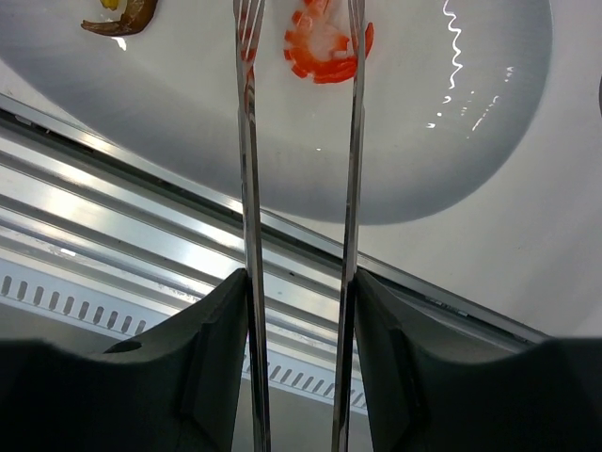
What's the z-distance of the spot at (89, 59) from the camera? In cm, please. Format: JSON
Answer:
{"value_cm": 19.3}
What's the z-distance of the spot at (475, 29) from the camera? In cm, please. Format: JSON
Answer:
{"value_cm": 20.5}
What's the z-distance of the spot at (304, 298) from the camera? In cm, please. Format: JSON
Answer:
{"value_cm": 29.7}
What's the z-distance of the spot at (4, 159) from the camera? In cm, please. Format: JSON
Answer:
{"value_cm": 22.8}
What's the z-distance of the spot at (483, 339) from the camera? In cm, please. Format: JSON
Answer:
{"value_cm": 33.3}
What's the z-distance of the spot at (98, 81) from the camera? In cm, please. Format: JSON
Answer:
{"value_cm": 19.5}
